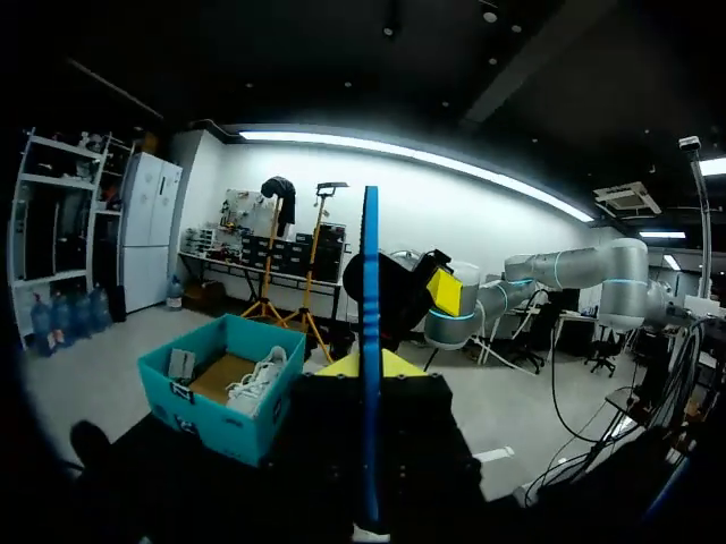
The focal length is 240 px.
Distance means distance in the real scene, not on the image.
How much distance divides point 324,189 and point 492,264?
8.619ft

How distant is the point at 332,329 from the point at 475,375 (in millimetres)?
1741

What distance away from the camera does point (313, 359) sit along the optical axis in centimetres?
223.6

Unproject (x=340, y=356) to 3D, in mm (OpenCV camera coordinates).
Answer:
(-292, 943, 2370)

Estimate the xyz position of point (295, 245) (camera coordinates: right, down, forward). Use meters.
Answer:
(-0.868, -0.251, 2.739)

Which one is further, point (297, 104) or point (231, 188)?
point (231, 188)

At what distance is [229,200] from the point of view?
3108 mm

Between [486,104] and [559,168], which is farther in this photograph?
[559,168]

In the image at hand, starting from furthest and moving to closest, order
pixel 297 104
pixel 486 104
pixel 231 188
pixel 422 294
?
pixel 231 188, pixel 297 104, pixel 486 104, pixel 422 294

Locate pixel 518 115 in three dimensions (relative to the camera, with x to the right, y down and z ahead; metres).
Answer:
(2.067, -2.086, 2.306)

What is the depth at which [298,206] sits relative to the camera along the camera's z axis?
3.159 metres

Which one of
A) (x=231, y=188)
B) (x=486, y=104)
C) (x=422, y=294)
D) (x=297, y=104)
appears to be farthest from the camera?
(x=231, y=188)

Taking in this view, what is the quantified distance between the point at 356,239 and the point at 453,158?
169.6cm

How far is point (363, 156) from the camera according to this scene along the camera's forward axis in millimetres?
3154

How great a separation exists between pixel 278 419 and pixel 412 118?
11.674 ft

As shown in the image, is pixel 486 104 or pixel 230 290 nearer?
pixel 486 104

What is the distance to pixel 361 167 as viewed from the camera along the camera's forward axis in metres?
3.160

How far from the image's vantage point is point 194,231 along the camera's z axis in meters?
2.697

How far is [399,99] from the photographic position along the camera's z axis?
2.790m

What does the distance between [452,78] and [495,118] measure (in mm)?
910

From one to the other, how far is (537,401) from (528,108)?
3.529m

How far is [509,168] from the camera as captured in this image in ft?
9.582

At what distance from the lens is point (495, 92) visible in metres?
1.768
